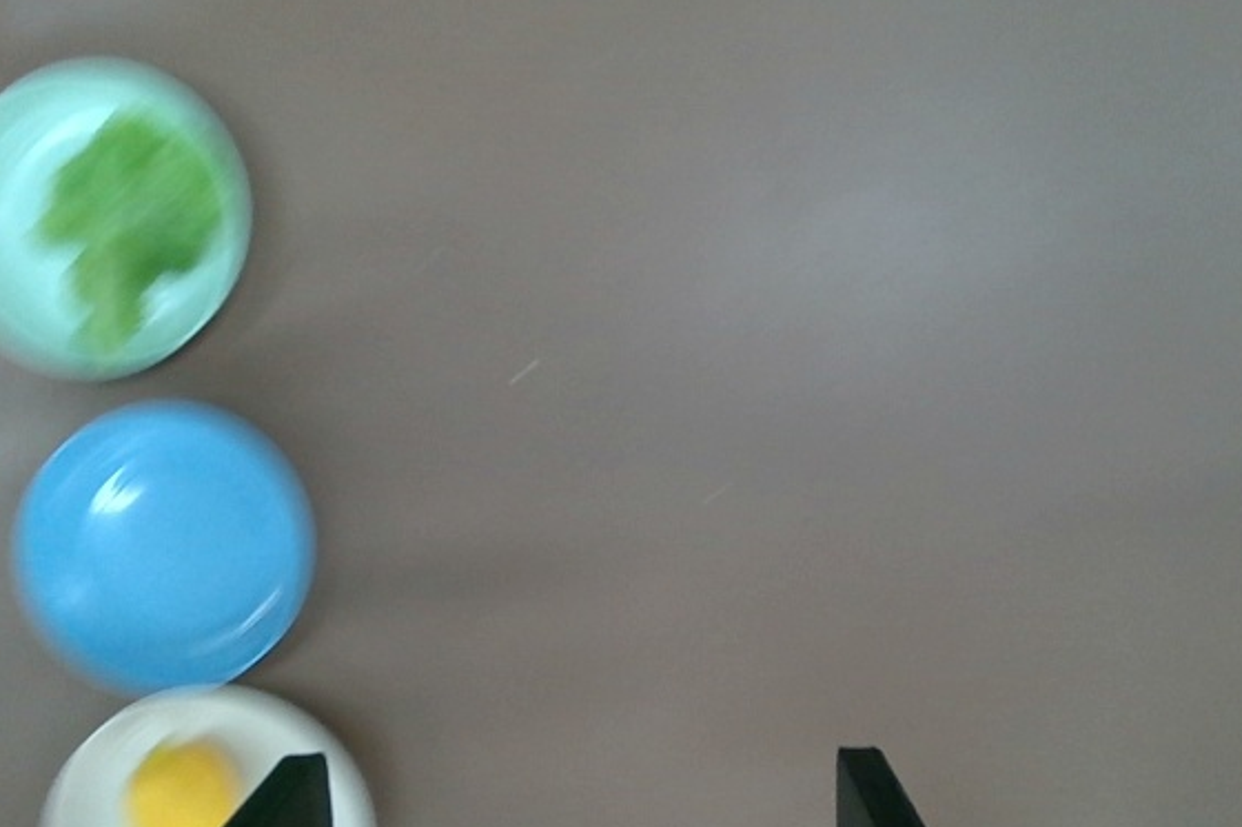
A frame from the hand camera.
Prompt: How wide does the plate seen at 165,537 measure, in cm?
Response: 19.6 cm.

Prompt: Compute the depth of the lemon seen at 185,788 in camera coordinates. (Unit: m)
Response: 0.570 m.

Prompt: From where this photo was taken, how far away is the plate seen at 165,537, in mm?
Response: 591 mm.

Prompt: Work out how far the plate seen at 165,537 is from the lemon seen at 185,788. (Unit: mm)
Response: 169 mm.

